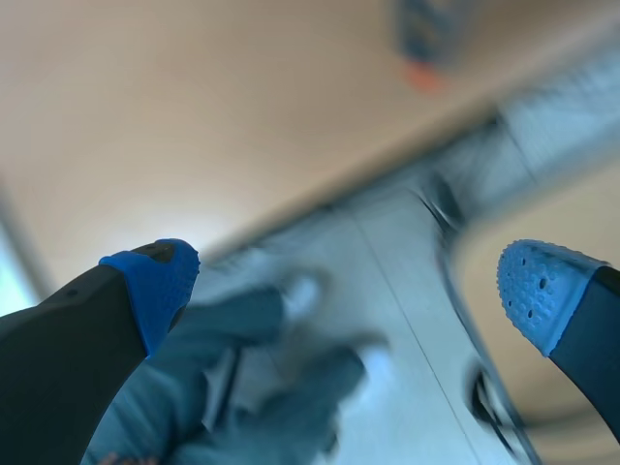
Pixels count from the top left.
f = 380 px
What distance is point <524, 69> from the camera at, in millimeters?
Approximately 316 millimeters
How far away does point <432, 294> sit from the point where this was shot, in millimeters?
Approximately 1022 millimeters
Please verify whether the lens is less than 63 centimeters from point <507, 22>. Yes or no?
Yes
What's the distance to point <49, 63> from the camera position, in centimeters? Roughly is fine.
Approximately 42 centimeters
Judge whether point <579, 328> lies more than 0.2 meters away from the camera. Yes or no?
No
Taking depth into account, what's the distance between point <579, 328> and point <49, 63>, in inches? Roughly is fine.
Approximately 21 inches
